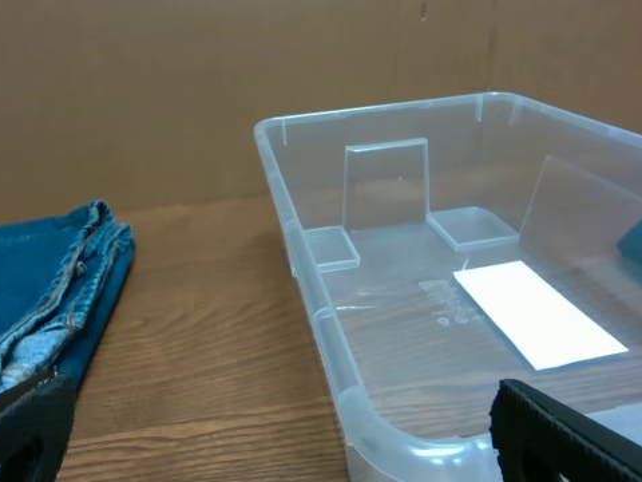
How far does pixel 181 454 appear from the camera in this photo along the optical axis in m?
0.266

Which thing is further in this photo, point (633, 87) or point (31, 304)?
point (633, 87)

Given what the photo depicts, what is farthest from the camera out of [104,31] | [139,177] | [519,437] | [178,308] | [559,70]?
[559,70]

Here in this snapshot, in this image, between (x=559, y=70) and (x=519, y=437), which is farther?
(x=559, y=70)

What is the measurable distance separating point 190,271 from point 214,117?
0.228 m

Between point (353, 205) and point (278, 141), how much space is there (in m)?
0.113

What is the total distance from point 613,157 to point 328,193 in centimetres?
25.4

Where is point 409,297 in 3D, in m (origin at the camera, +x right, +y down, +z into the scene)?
(0.078, 0.050, 0.394)

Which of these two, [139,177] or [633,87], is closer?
[139,177]

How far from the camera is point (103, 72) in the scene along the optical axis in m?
0.514

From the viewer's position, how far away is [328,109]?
59.5cm

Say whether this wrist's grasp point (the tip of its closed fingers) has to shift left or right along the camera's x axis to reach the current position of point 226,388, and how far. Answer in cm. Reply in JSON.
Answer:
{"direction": "left", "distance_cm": 5.9}

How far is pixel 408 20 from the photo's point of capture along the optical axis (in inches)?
22.30

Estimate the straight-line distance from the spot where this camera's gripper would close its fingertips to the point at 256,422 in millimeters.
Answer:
212

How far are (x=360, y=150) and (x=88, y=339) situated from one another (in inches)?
12.48

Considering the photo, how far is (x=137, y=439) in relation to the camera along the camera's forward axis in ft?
0.901

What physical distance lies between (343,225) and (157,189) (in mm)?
278

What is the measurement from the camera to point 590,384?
0.305 m

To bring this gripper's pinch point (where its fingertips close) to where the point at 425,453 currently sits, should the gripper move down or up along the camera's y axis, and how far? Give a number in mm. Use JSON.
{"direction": "down", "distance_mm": 23}

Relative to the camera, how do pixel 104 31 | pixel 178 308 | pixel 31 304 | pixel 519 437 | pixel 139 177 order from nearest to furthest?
pixel 519 437, pixel 31 304, pixel 178 308, pixel 104 31, pixel 139 177

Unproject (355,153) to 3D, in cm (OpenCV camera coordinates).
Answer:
(3.5, -9.3, 46.7)

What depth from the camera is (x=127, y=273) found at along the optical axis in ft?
1.482

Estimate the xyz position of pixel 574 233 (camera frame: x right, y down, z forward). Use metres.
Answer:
(0.231, -0.007, 0.419)

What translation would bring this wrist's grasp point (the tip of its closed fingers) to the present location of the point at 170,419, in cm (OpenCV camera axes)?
(-9.4, 8.9, 19.4)

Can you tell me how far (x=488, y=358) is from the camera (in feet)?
1.077

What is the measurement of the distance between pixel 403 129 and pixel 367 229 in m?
0.116

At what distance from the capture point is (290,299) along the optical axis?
1.319ft
